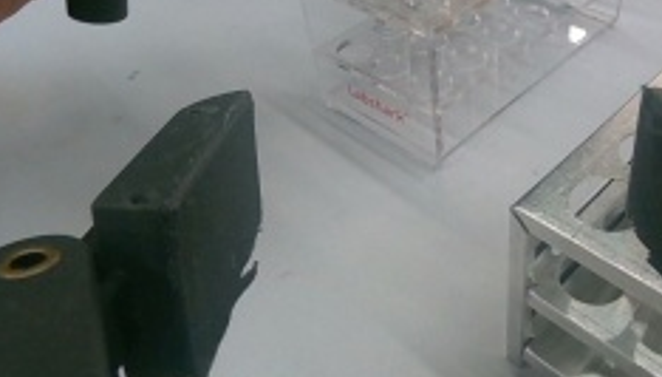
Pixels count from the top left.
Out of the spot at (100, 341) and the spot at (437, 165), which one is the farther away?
spot at (437, 165)
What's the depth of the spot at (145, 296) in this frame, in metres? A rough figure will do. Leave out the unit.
0.07
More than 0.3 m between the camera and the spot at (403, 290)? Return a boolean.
False
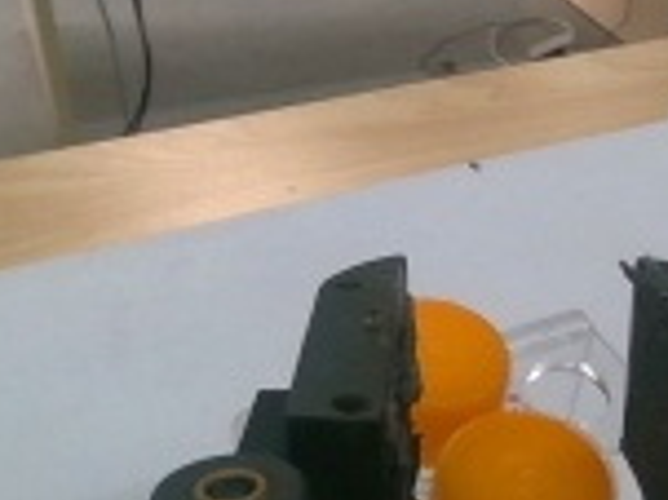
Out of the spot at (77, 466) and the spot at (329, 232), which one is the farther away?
spot at (329, 232)
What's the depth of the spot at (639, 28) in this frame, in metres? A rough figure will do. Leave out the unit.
1.90
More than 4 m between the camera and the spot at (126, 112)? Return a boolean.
False
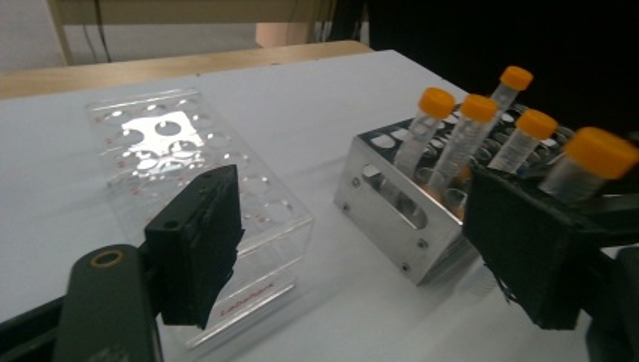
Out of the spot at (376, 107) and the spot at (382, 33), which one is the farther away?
spot at (382, 33)
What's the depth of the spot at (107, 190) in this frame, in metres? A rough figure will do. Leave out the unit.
0.26
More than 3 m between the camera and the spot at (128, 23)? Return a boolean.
False
